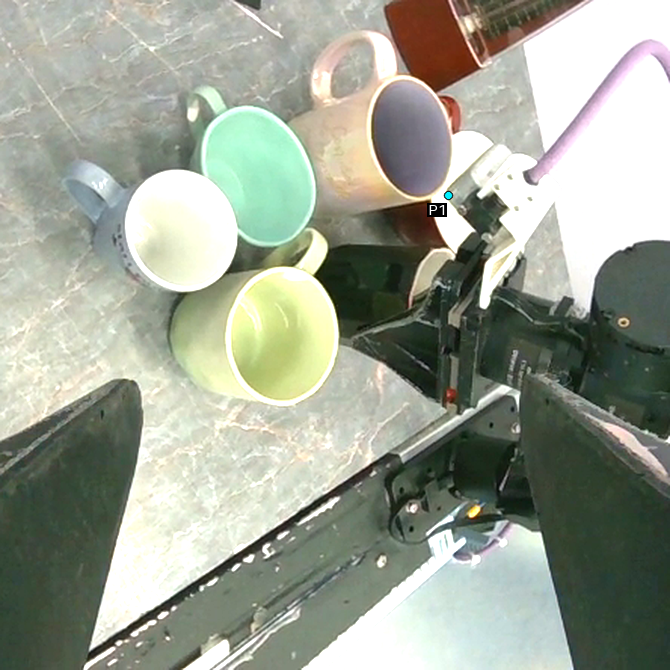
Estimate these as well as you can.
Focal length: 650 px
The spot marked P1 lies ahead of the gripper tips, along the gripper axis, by 18.1 centimeters.
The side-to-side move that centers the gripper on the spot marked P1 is 6.2 centimeters right.
